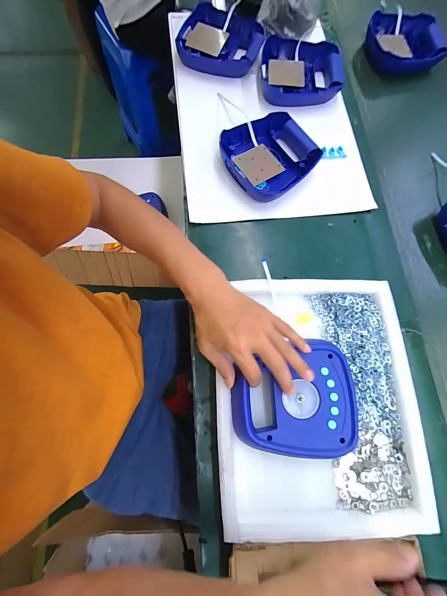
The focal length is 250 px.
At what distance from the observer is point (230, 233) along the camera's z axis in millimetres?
472

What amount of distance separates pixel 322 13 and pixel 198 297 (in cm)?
85.0

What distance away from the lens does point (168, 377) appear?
590 millimetres

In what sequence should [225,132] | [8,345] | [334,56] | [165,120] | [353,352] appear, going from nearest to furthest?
1. [8,345]
2. [353,352]
3. [225,132]
4. [334,56]
5. [165,120]

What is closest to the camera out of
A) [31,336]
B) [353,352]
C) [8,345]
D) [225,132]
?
[8,345]

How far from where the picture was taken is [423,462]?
36.1 centimetres

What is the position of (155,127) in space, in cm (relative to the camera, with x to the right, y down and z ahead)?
(-32.5, -81.8, 118.6)

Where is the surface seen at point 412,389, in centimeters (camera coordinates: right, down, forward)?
(29.4, 14.3, 38.5)

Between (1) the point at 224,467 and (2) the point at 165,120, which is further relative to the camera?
(2) the point at 165,120

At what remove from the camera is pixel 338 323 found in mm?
411

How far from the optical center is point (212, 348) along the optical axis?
0.341 m

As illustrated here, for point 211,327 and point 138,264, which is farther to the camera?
point 138,264

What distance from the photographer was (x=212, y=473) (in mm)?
373

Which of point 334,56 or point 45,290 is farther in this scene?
point 334,56

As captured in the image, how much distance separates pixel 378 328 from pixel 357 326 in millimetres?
34

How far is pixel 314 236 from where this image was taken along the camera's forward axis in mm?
479

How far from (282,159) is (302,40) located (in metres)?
0.333

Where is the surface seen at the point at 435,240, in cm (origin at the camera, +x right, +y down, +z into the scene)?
(44.4, -12.1, 51.7)

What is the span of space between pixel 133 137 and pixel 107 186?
3.676 ft

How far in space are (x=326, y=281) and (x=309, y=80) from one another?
0.501 meters

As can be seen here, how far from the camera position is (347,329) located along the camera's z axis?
0.405m

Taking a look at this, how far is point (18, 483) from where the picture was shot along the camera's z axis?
0.290 meters

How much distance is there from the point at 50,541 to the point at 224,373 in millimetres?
622
